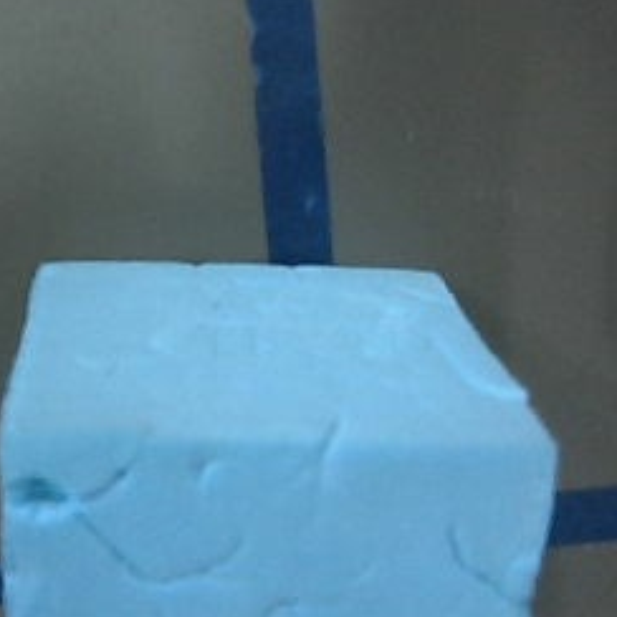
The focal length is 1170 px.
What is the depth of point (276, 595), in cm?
12.5
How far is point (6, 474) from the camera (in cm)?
12.2
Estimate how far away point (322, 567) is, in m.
0.124
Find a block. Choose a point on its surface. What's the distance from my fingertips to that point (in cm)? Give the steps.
Where the fingertips would meet: at (274, 577), depth: about 16.0 cm
Block: at (271, 519), depth: about 12.3 cm
Forward = object depth - fingertip depth = 12.3 - 16.0 = -3.7 cm
Right of the fingertips: about -0.3 cm
Down from the fingertips: about -1.9 cm
Total distance = sqrt(forward^2 + right^2 + down^2) = sqrt((-3.7)^2 + (-0.3)^2 + (-1.9)^2) = 4.2 cm
